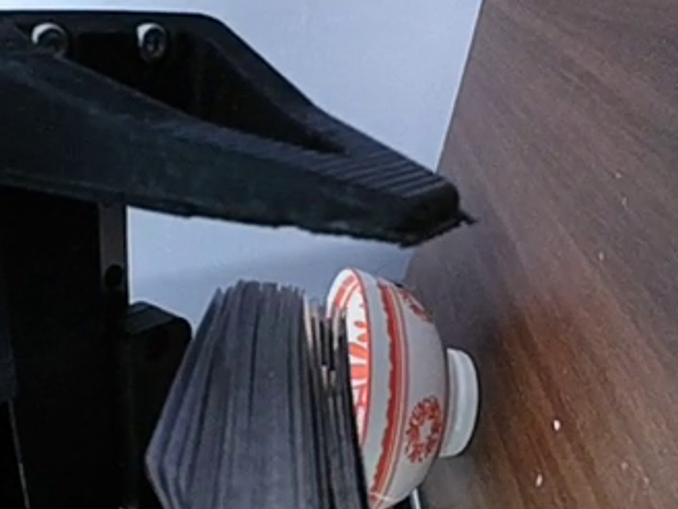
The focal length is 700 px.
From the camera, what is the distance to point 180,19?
12.0 cm

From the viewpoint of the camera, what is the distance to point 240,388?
0.079 metres

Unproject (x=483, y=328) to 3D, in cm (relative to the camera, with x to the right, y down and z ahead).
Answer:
(6.3, 3.3, 30.3)

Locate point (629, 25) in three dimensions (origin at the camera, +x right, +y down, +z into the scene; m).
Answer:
(0.096, -0.074, 0.208)

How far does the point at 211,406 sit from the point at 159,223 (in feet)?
1.336

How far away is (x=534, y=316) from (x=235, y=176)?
200 millimetres

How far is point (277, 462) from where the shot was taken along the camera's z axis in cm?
6.7

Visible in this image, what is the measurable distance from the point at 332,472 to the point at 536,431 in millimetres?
192

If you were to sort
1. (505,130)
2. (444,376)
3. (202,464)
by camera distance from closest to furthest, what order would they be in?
(202,464)
(444,376)
(505,130)

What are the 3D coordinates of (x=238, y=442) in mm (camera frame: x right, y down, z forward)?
(-10, 19, 69)

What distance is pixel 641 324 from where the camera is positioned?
19.1 centimetres

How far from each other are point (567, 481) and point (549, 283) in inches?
2.86

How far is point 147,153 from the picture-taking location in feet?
0.264

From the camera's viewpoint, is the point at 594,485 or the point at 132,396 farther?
the point at 594,485

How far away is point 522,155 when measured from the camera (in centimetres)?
28.4

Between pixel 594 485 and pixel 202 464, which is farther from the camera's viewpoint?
pixel 594 485

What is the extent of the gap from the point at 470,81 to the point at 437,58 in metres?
0.084

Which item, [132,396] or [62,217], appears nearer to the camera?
[62,217]

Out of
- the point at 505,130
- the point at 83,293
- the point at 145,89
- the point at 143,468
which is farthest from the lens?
the point at 505,130

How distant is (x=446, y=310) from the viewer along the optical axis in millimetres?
353

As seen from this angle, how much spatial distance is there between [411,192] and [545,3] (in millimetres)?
230

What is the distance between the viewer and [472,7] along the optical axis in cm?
40.5

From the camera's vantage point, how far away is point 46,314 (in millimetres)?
129
